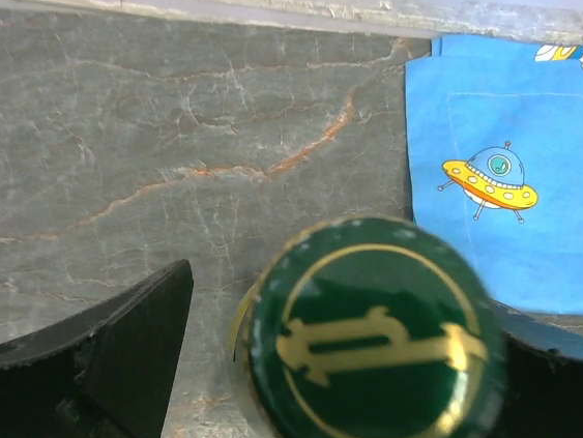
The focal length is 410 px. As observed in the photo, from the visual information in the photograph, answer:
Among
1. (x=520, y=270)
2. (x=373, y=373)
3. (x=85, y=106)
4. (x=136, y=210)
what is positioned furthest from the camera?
(x=85, y=106)

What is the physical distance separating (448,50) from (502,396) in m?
0.251

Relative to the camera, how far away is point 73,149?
0.254 metres

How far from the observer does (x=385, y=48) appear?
0.906ft

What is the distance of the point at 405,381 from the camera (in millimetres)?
61

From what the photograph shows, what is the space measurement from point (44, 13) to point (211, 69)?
13.2 centimetres

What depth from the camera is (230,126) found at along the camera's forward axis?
0.845ft

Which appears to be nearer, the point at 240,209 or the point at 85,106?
the point at 240,209

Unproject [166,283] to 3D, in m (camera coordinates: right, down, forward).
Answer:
(-0.039, 0.020, 0.126)

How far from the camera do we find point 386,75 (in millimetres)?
269

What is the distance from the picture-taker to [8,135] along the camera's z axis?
25.7cm

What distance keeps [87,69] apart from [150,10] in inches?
2.46

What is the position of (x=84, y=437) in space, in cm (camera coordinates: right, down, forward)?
(-4.0, 4.2, 7.9)

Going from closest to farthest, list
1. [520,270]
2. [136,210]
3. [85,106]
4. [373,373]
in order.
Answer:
[373,373] → [520,270] → [136,210] → [85,106]

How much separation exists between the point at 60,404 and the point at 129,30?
0.278 metres

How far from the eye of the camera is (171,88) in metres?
0.267

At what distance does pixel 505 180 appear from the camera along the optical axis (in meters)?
0.234

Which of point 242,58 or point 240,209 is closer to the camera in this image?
point 240,209

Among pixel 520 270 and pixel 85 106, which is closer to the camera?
pixel 520 270

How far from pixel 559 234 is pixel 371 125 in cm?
12.7

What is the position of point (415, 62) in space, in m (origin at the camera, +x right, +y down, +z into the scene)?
(0.084, -0.106, 0.269)

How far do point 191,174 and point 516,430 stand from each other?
0.212 m

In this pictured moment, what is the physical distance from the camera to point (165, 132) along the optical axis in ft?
0.842
